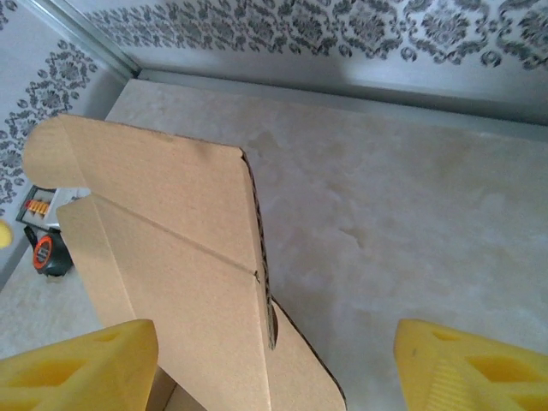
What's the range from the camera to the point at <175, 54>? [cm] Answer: 49.5
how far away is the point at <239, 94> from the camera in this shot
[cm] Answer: 43.6
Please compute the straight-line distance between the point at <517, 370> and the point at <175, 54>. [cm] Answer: 53.7
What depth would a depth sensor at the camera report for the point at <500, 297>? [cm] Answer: 21.7
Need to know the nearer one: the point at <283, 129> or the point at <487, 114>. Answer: point at <487, 114>
